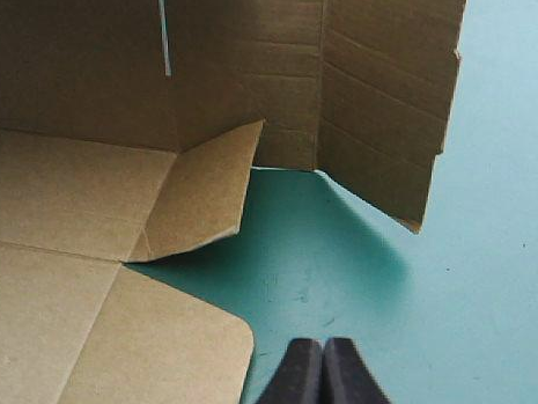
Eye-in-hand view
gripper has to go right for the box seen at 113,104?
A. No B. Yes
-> A
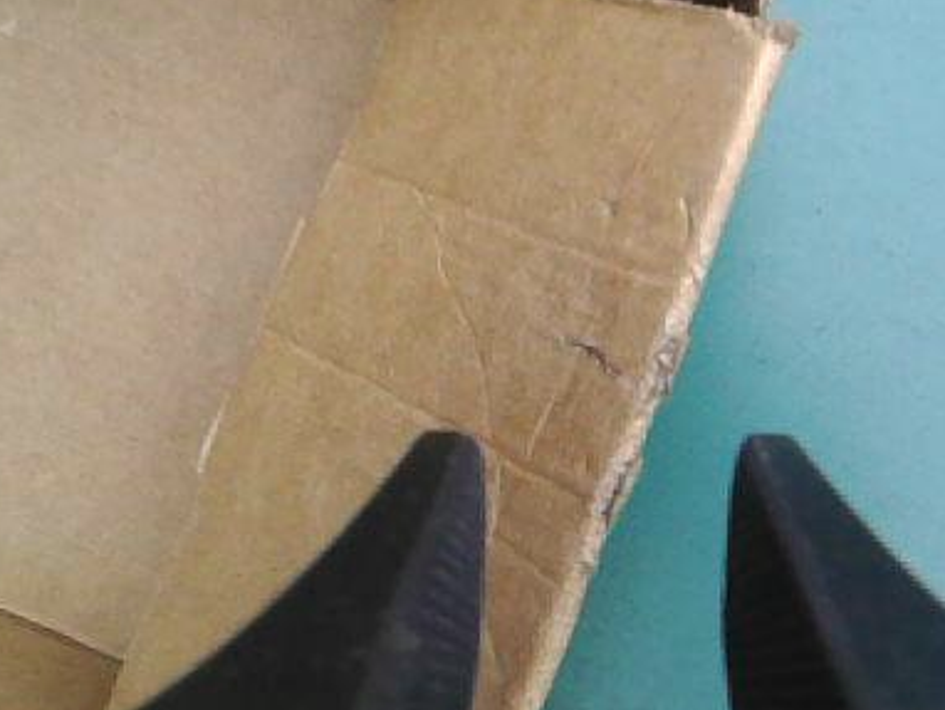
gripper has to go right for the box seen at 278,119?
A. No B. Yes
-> A
